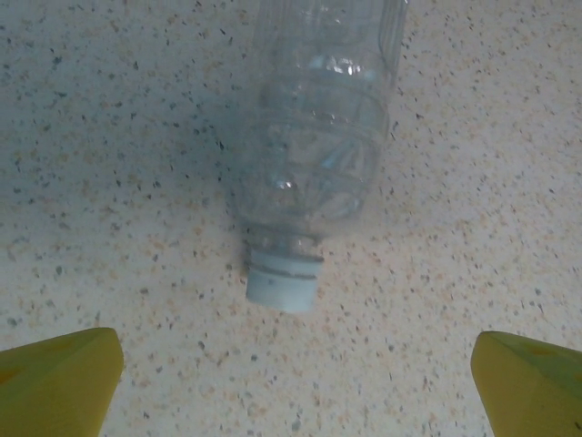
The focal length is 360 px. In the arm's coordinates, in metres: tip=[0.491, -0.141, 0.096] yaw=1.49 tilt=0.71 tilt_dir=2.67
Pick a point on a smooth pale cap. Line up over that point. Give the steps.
Smooth pale cap: at (283, 287)
Going straight down, the gripper lands at: (243, 316)
Gap right in the picture: about 0.010 m
Gap up in the picture: about 0.015 m
Picture right, in the arm's axes = (cos(yaw), sin(yaw)) = (cos(1.49), sin(1.49)) = (0.081, 0.997)
Picture up, in the arm's axes = (-sin(yaw), cos(yaw)) = (-0.997, 0.081)
Move = gap right * picture right + gap up * picture up = 0.010 * (0.081, 0.997) + 0.015 * (-0.997, 0.081) = (-0.014, 0.011) m
New position = tip + move = (0.491, -0.141) + (-0.014, 0.011) = (0.477, -0.130) m
Length of the move = sqrt((-0.014)^2 + 0.011^2) = 0.018 m
Lined up before the move (within 0.02 m)? 0.018 < 0.02, so yes
